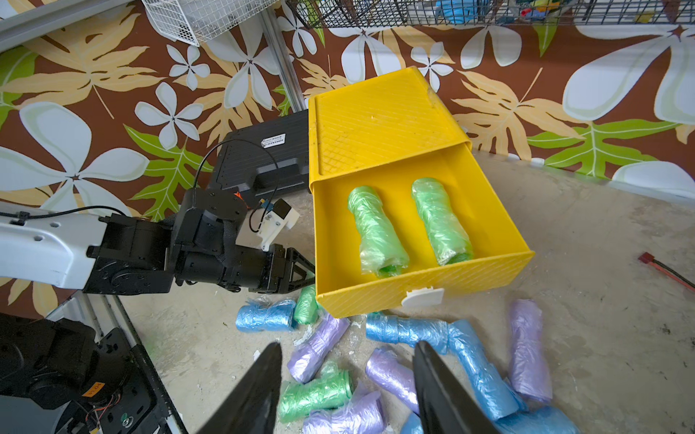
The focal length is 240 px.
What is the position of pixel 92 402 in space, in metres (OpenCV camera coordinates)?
(-0.400, 0.274, 0.384)

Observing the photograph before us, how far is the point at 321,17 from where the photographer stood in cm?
48.3

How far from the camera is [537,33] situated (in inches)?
15.68

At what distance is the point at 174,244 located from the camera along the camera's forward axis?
28.8 centimetres

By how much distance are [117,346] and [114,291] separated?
29.6cm

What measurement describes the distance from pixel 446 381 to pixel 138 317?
64.5 centimetres

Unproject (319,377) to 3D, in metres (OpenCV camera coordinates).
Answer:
(-0.039, 0.222, 0.361)

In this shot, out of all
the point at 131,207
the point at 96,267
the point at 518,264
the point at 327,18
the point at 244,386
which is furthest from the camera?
the point at 131,207

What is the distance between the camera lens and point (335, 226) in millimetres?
313

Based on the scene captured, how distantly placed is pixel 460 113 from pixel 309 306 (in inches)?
20.14

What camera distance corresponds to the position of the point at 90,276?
254 mm

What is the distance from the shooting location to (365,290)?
0.696 feet

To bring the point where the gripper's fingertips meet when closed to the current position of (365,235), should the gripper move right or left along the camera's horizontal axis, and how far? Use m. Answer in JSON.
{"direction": "right", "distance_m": 0.021}

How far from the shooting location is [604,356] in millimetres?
308

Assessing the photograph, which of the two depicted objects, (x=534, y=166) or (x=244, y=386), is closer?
(x=244, y=386)

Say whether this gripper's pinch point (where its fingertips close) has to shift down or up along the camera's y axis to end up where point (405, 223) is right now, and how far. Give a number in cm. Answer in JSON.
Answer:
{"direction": "up", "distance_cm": 4.3}

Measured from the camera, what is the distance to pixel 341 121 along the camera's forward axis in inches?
13.79

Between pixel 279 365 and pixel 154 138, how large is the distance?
720mm

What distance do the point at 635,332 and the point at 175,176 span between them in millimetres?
948

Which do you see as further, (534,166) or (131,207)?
(131,207)

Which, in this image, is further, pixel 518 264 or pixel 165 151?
pixel 165 151

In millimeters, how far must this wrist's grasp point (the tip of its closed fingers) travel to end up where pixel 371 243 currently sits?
168

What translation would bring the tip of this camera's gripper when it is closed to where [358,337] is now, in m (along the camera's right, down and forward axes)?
(0.019, 0.129, 0.290)

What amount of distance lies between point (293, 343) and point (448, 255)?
0.295 meters

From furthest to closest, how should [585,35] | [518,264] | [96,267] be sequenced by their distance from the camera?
1. [585,35]
2. [96,267]
3. [518,264]

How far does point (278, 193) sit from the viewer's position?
1.887 feet

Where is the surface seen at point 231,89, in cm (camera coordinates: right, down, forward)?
(-33.3, -34.5, 71.0)
